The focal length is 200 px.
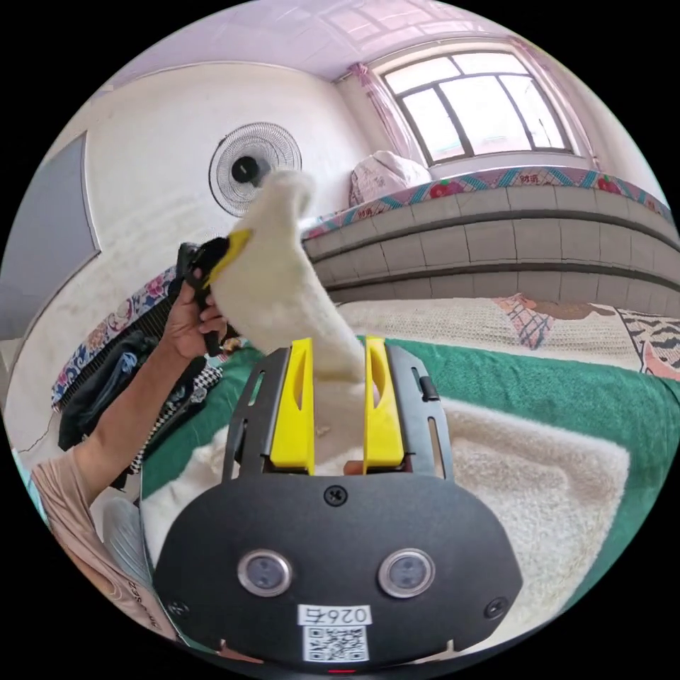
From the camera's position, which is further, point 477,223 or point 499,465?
point 477,223

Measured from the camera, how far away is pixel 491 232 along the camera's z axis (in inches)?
31.14

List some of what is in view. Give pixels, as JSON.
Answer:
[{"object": "green blanket", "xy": [538, 389]}, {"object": "white fuzzy cardigan", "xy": [538, 489]}, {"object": "standing fan", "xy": [244, 170]}, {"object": "tiled ledge", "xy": [531, 241]}]

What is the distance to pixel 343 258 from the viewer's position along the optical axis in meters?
1.501

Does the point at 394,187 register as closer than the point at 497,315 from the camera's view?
No

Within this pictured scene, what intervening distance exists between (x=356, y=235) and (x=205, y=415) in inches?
55.56

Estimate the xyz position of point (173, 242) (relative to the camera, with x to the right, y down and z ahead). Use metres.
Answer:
(-1.190, -0.737, 1.009)

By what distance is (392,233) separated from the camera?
1.150 metres

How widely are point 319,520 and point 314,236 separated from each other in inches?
68.96

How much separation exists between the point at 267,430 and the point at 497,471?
12.25 inches

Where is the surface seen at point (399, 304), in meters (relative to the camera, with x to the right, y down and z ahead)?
(0.248, -0.167, 0.770)

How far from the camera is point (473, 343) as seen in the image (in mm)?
440

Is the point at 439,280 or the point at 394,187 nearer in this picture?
the point at 439,280

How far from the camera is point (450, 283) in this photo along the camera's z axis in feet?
3.653

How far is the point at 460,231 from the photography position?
0.896m

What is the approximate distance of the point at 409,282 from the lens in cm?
128.6

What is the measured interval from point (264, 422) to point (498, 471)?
1.026 ft

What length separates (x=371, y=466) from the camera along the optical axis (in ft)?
0.195
